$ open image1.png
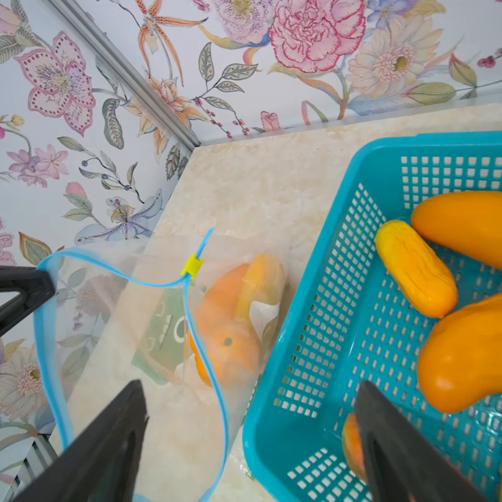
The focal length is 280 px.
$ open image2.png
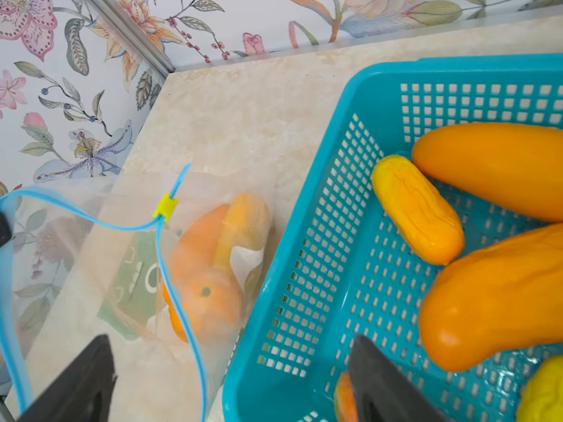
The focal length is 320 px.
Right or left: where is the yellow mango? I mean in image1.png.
Right.
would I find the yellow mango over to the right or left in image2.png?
Right.
